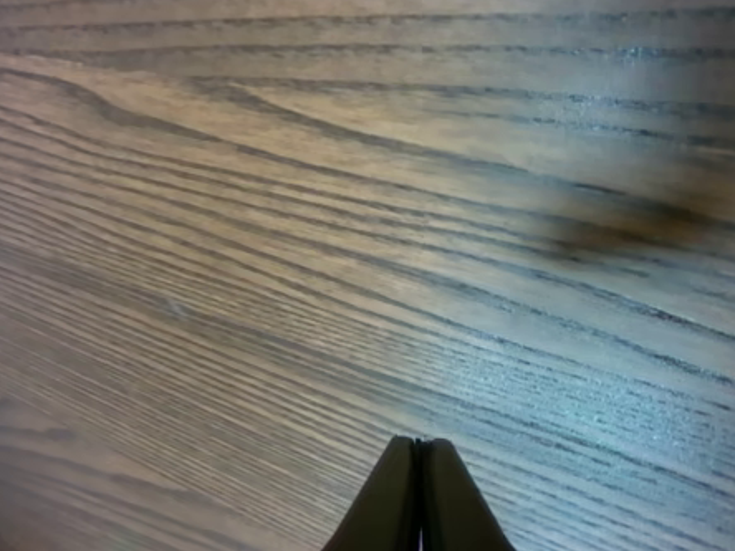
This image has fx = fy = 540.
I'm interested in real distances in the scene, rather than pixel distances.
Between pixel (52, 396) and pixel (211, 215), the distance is 15 cm.
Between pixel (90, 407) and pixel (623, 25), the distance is 25 cm.
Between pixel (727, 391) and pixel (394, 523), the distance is 9 cm.
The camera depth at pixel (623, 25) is 9 cm.
